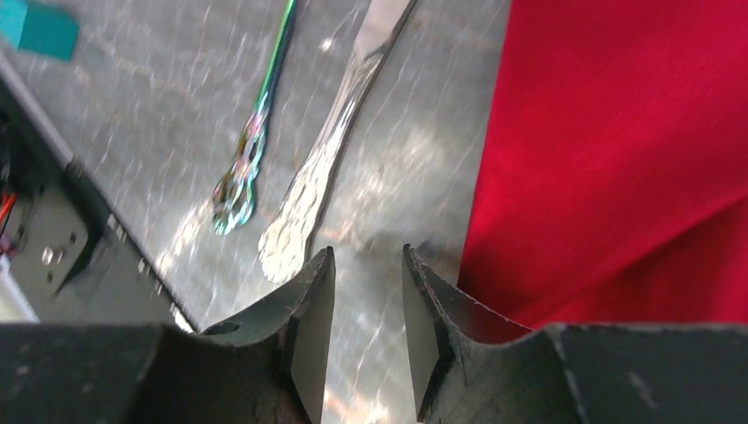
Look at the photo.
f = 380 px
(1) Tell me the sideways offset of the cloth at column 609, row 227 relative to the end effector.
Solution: 2.8 in right to line up with the cloth at column 609, row 227.
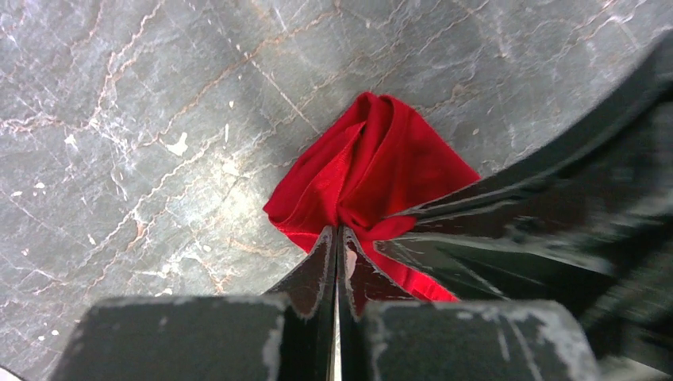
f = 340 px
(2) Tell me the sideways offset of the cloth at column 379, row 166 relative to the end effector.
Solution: 0.8 in right to line up with the cloth at column 379, row 166.
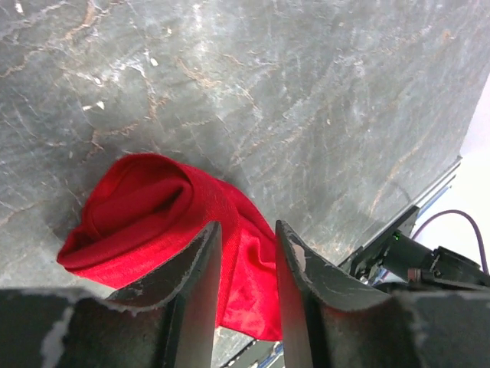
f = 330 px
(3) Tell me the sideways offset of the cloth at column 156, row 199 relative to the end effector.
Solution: 1.6 in left to line up with the cloth at column 156, row 199.
